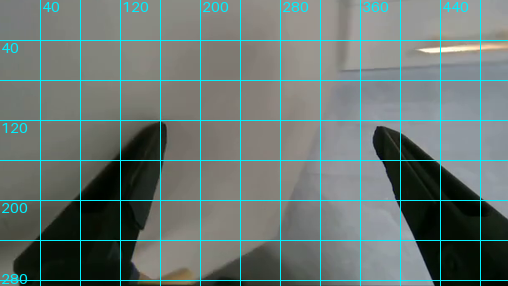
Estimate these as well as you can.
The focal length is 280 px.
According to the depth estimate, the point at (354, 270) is 60 cm from the camera.
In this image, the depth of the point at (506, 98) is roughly 61 cm.
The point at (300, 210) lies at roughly 67 cm from the camera.
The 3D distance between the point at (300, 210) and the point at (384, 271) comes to 22 cm.
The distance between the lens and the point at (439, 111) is 64 cm.
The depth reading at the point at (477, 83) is 63 cm.
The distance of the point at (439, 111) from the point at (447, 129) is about 4 cm.
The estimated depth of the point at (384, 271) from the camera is 59 cm.
